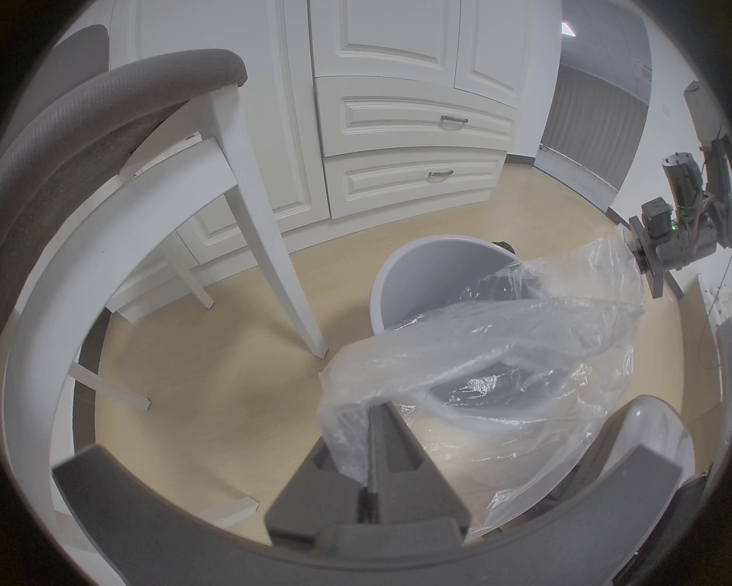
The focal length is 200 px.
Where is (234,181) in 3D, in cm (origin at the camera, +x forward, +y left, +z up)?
(11.3, 9.4, 8.0)

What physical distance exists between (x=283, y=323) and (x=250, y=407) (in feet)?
0.646

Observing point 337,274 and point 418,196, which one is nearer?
point 337,274

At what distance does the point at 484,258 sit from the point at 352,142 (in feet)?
1.319

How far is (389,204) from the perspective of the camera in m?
0.619

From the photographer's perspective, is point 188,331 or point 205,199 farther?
point 188,331

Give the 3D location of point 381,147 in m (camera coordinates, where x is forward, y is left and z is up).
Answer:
(0.439, -0.040, 0.379)

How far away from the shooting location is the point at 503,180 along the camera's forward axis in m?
1.058

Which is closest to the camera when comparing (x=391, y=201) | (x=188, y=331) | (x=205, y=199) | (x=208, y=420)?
(x=205, y=199)

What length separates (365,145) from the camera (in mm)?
419

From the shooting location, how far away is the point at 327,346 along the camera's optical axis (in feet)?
1.266

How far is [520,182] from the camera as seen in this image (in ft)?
3.572

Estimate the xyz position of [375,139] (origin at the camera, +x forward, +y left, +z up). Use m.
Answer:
(0.416, -0.025, 0.387)

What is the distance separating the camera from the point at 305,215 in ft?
1.681

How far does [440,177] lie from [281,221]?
53.9 centimetres

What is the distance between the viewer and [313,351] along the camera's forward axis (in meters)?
0.367

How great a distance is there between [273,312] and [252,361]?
0.131 m

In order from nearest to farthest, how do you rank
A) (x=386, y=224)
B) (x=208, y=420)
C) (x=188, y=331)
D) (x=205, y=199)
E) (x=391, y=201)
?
(x=205, y=199) < (x=208, y=420) < (x=188, y=331) < (x=391, y=201) < (x=386, y=224)

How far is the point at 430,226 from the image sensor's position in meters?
0.673

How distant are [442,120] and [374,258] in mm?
459

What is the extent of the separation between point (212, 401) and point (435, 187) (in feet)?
2.911

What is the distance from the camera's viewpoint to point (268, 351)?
0.395 metres

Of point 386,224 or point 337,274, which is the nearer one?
point 337,274
